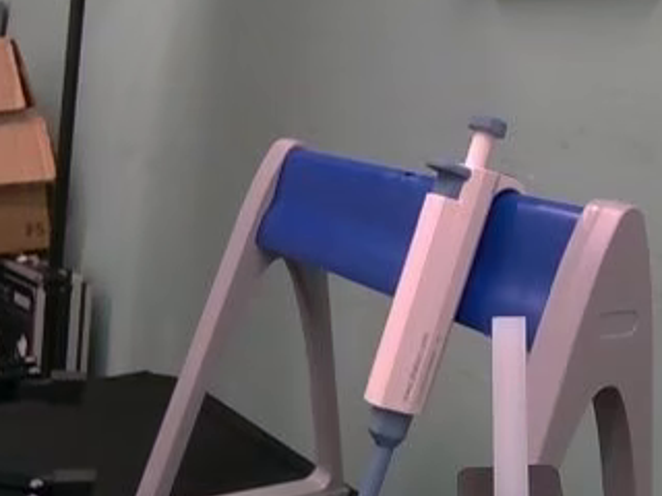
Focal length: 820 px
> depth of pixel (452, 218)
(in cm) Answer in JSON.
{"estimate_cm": 37.0}
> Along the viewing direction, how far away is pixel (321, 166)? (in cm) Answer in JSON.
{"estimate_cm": 51.2}
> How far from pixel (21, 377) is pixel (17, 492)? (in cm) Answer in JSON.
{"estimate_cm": 8.3}
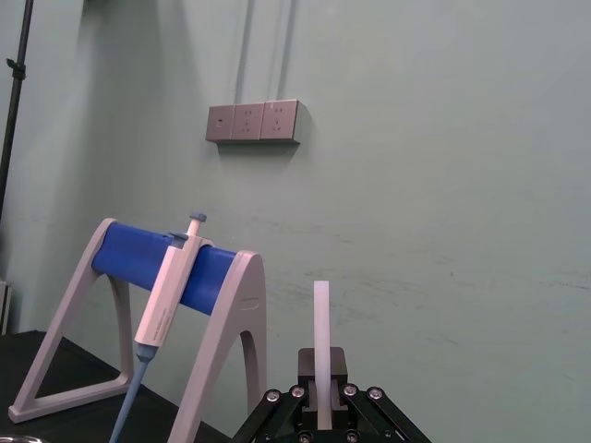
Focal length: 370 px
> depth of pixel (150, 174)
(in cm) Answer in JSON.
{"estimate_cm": 105.2}
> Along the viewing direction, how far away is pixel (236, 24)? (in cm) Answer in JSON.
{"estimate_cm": 92.4}
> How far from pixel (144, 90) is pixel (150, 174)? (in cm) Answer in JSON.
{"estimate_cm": 27.2}
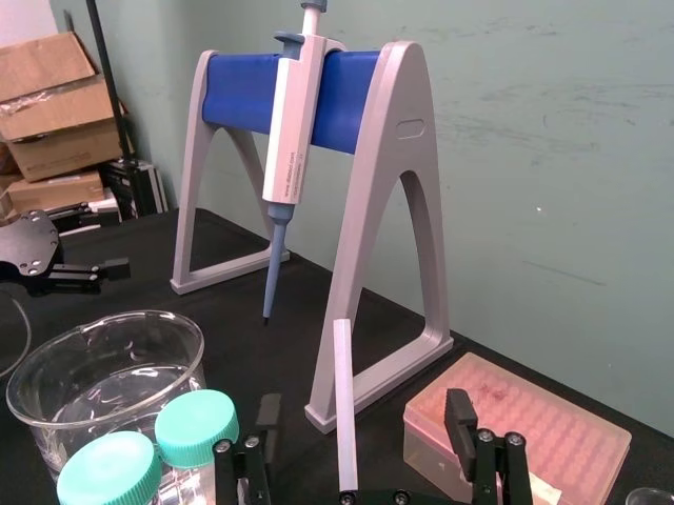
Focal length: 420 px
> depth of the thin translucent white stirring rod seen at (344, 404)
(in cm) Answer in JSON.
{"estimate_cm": 15.7}
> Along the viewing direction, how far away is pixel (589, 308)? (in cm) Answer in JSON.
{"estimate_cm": 58.8}
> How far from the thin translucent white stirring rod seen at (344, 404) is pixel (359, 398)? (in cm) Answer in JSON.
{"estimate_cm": 18.5}
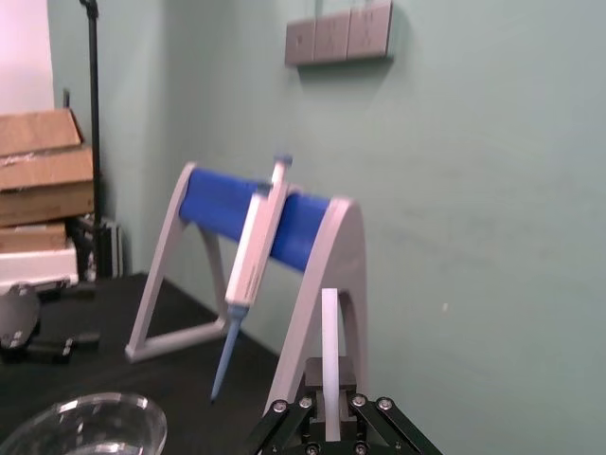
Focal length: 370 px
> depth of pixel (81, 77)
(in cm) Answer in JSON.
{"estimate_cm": 182.5}
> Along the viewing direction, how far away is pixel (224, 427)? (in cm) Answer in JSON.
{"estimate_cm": 40.7}
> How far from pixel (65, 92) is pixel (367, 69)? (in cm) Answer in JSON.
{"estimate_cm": 196.3}
